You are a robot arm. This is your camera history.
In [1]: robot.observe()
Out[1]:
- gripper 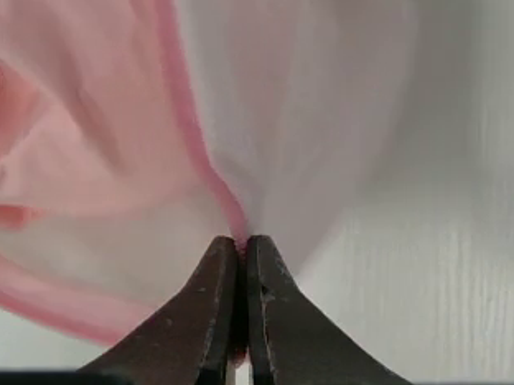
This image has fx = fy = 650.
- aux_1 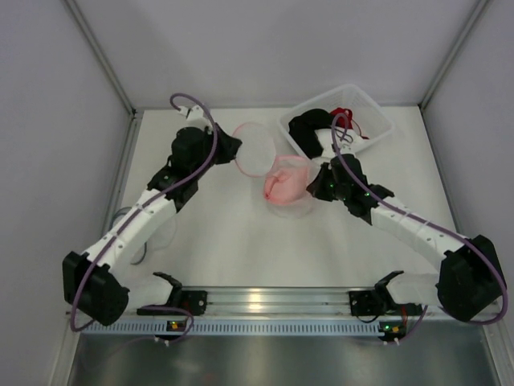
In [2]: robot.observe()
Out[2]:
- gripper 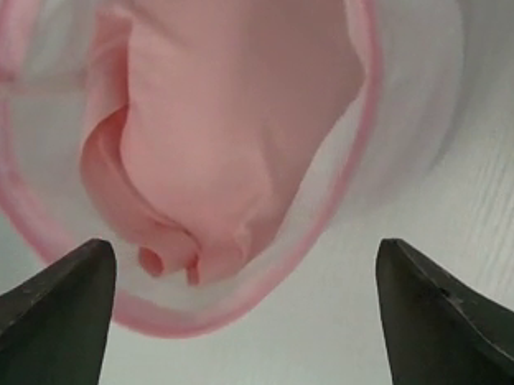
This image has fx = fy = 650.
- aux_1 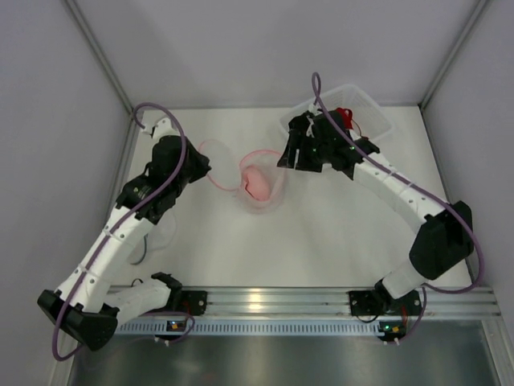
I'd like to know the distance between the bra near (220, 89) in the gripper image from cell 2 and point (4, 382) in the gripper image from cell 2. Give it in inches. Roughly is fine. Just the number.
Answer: 7
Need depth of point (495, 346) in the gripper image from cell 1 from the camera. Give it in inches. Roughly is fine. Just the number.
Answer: 10
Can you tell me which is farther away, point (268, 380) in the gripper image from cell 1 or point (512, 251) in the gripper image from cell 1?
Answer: point (512, 251) in the gripper image from cell 1
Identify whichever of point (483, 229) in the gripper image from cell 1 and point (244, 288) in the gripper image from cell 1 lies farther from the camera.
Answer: point (483, 229) in the gripper image from cell 1
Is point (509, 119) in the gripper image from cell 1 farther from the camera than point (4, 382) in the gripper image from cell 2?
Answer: yes
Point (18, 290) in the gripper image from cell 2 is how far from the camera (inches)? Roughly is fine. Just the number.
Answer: 4
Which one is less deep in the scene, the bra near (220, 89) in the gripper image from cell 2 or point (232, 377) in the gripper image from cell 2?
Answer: bra near (220, 89) in the gripper image from cell 2
